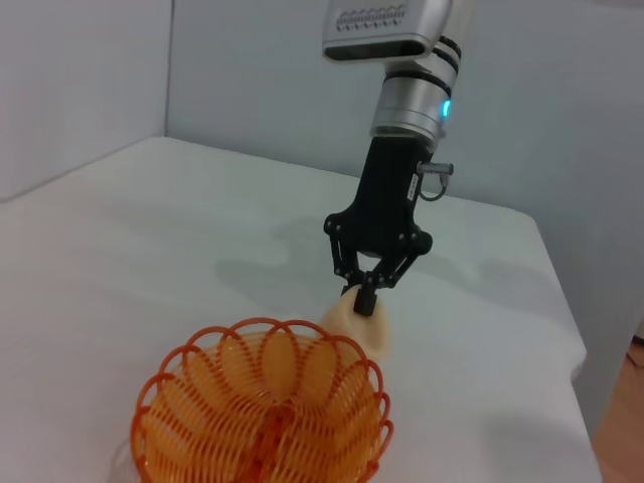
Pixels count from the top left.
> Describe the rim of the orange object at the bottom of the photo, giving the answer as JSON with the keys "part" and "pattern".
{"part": "rim", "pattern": "scalloped loops"}
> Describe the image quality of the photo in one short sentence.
The image is somewhat soft and grainy.
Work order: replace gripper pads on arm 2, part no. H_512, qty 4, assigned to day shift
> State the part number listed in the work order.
H_512
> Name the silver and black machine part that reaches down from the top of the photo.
a robot arm with a gripper
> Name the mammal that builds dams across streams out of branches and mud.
the beaver
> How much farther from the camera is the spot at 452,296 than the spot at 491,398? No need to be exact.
roughly 15 centimetres
